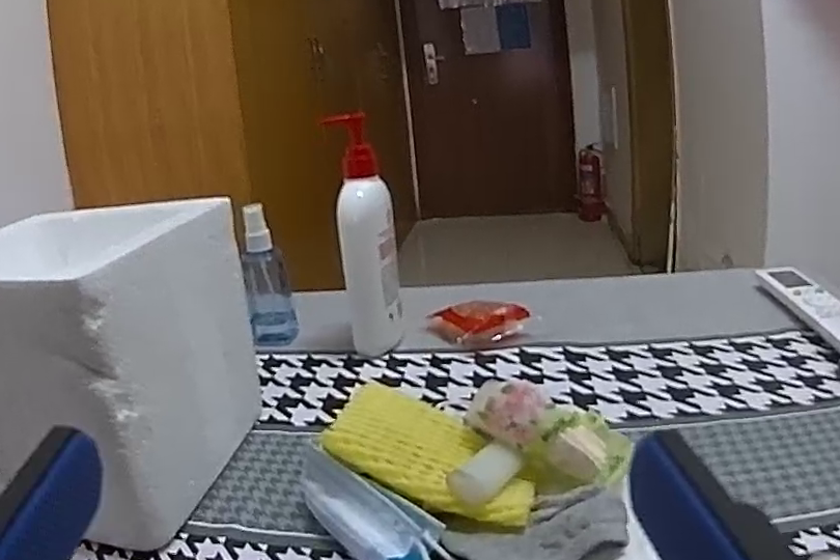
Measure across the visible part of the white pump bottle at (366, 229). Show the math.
Actual size ~ 20.0 cm
Opposite edges: (353, 113), (380, 354)
Apparent size = sqrt((380 - 353)**2 + (354 - 113)**2) = 243 px
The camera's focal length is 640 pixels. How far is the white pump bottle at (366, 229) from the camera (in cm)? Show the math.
Distance = focal length * actual size / apparent size = 640 * 20.0 / 243 = 52.7 cm
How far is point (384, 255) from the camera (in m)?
0.518
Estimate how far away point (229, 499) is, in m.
0.356
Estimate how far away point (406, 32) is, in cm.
384.6
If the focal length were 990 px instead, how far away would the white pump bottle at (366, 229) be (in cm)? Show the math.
Distance = focal length * actual size / apparent size = 990 * 20.0 / 243 = 81.5 cm
